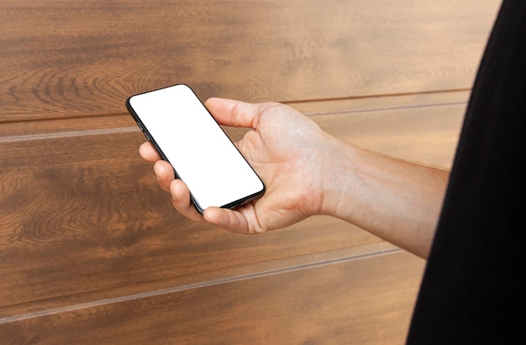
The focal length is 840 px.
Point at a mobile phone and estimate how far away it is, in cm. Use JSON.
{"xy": [195, 146], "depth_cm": 85.3}
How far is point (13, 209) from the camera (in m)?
0.88
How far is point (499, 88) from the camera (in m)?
0.58
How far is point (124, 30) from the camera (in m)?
0.88
